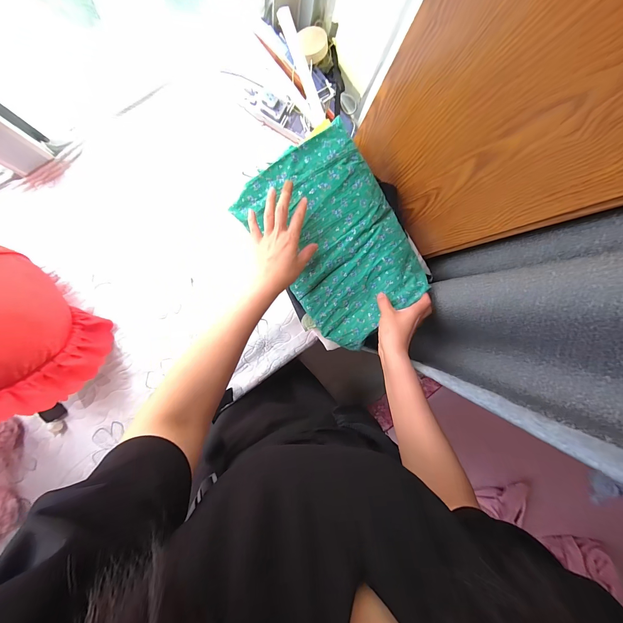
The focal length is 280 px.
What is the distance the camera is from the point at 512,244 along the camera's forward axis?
0.431 m

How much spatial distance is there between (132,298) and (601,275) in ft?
2.380

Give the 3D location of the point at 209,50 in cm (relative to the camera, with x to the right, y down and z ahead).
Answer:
(-21.5, -55.1, 59.5)

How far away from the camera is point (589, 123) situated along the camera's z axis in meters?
0.257

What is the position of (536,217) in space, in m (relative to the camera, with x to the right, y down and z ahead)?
(0.277, -0.116, 0.347)

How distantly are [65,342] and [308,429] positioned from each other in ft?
1.542

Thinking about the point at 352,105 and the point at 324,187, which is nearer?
the point at 324,187

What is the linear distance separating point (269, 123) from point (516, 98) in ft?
1.542

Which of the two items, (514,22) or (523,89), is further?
(523,89)

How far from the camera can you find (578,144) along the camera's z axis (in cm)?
27.3

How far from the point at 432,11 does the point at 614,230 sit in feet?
1.015

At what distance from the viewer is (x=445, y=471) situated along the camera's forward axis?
0.362 m

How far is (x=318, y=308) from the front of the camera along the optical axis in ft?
1.721

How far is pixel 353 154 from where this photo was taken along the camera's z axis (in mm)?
470

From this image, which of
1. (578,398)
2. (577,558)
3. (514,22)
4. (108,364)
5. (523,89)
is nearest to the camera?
(514,22)

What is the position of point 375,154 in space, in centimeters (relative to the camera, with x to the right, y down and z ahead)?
(12.3, -30.3, 54.3)

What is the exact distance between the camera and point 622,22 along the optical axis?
8.18 inches

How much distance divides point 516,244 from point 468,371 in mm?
221

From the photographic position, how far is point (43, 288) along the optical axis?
50.9 cm

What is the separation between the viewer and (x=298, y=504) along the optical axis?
0.201 meters

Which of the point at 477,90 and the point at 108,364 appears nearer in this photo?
the point at 477,90

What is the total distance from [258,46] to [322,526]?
80.3 centimetres

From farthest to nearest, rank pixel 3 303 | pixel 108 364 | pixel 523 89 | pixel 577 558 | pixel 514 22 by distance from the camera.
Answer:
pixel 577 558
pixel 108 364
pixel 3 303
pixel 523 89
pixel 514 22
